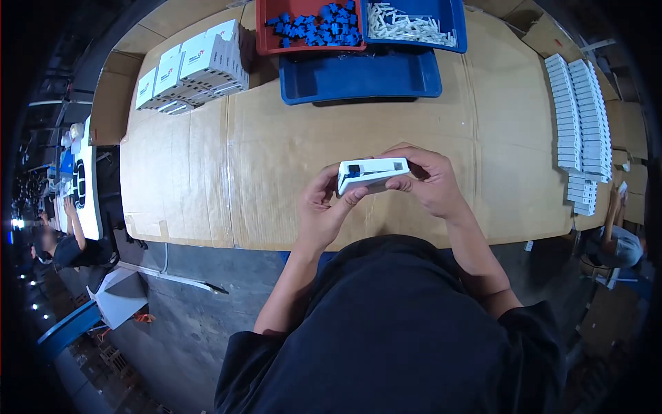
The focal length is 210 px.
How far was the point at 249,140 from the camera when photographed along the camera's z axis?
0.46 metres

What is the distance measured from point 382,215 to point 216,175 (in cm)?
42.4

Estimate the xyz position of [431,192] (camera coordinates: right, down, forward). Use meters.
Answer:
(0.123, -0.026, 0.256)

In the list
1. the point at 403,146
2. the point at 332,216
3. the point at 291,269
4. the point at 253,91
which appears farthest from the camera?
the point at 253,91

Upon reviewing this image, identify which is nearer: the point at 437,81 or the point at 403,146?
the point at 403,146

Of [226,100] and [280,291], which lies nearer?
[280,291]

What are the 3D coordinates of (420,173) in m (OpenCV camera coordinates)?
(0.130, -0.062, 0.311)

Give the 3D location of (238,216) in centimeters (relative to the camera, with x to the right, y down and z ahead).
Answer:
(-24.9, 1.0, 49.6)

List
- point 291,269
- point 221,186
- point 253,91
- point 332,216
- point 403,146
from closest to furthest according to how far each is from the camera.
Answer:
point 403,146 → point 332,216 → point 291,269 → point 253,91 → point 221,186

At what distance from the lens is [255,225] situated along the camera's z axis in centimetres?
49.8

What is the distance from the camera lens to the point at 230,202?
0.49m

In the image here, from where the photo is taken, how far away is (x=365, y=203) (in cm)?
47.2

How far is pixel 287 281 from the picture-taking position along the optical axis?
34.3cm

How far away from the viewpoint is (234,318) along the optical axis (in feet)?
4.67

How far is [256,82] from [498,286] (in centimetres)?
70.6

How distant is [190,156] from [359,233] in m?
0.50

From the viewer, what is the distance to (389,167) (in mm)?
254

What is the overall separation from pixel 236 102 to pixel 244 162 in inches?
6.36

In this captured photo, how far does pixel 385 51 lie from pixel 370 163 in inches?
14.04

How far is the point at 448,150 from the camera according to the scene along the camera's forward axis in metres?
0.44

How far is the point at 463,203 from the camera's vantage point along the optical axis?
0.898 feet

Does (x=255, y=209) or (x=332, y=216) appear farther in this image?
(x=255, y=209)

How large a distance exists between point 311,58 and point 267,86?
12.7 centimetres
